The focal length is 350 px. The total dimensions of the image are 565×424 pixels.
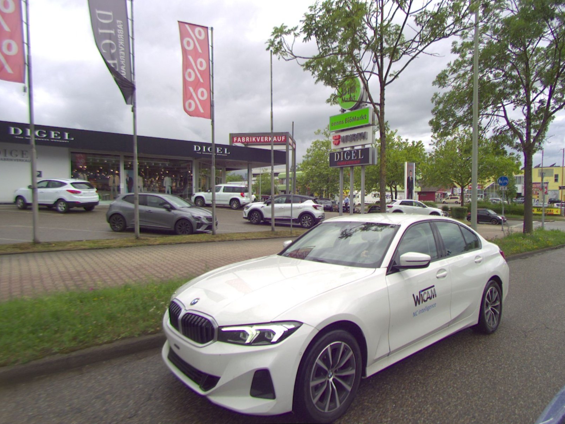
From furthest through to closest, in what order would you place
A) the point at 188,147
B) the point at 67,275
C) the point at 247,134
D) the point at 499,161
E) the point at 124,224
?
the point at 499,161 > the point at 247,134 > the point at 188,147 > the point at 124,224 > the point at 67,275

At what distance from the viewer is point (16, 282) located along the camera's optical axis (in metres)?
6.05

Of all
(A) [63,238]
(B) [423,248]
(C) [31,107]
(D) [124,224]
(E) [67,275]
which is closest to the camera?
(B) [423,248]

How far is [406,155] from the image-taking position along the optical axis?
130 ft

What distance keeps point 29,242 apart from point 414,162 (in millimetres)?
32491

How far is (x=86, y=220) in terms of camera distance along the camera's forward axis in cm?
1606

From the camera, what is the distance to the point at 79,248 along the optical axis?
929 centimetres

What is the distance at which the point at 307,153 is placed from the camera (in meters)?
51.9

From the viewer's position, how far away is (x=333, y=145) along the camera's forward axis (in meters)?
20.2

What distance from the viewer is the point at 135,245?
10.1 m

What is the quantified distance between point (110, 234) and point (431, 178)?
4462 centimetres

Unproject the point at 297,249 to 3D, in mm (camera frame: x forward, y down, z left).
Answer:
(4318, 442, -192)

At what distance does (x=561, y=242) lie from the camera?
1405cm

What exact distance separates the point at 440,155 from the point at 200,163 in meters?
36.7

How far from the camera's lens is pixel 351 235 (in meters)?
4.82

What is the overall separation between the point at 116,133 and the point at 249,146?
12.4 metres

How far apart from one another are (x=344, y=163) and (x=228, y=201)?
359 inches

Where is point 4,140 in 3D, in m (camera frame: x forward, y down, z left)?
(18.97, -3.63, 14.52)

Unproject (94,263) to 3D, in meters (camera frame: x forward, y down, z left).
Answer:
(7.68, 1.04, 4.01)

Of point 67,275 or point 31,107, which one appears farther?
point 31,107

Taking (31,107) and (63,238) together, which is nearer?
(31,107)

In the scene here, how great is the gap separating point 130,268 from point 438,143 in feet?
171

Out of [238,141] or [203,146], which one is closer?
[203,146]
